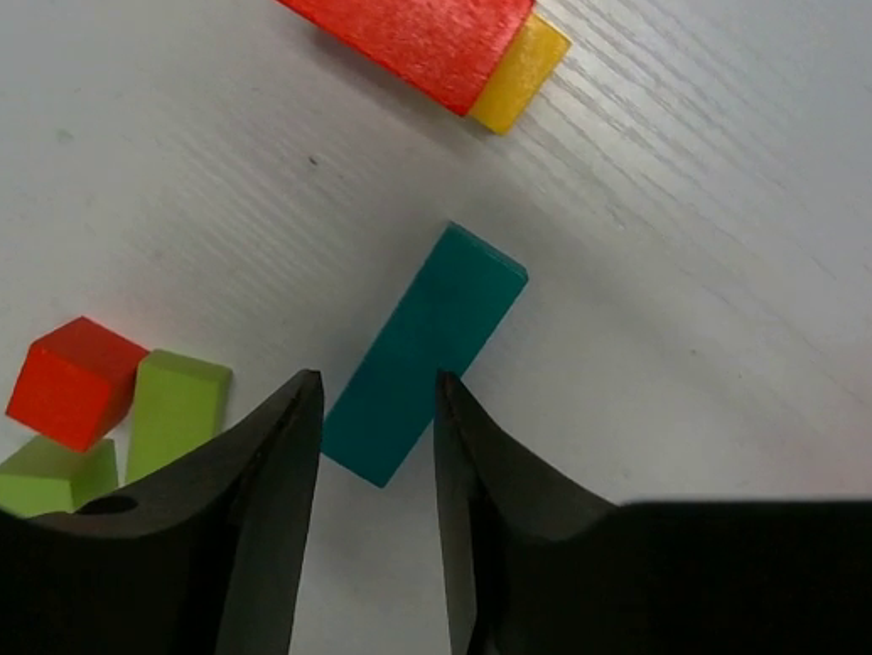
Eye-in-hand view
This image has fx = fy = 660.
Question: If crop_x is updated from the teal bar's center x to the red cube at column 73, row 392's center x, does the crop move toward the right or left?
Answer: left

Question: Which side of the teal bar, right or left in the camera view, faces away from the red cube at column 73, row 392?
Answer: right

